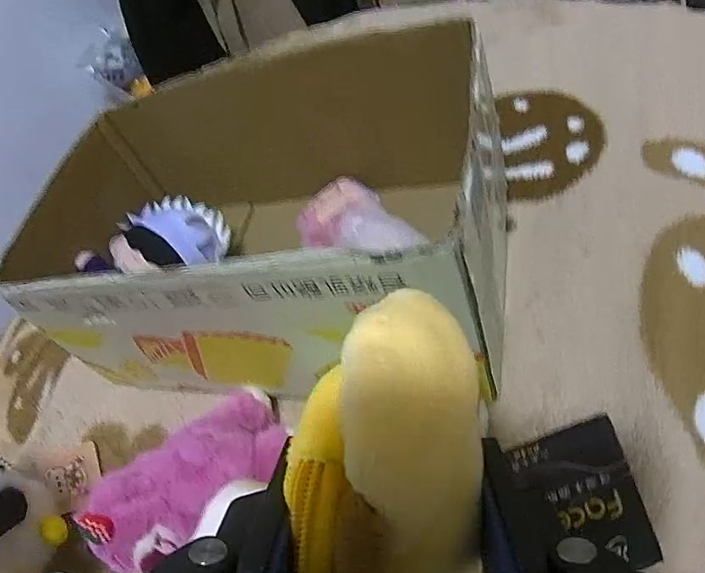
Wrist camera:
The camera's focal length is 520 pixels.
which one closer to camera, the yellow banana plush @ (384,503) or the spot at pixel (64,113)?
The yellow banana plush @ (384,503)
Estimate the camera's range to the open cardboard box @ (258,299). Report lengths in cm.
17.8 cm
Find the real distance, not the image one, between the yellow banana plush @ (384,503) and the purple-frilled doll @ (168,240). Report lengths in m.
0.245 m
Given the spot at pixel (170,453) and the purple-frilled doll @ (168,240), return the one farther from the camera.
The purple-frilled doll @ (168,240)
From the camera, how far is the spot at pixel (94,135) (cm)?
30.0 cm
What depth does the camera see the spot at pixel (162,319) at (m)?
0.207 m
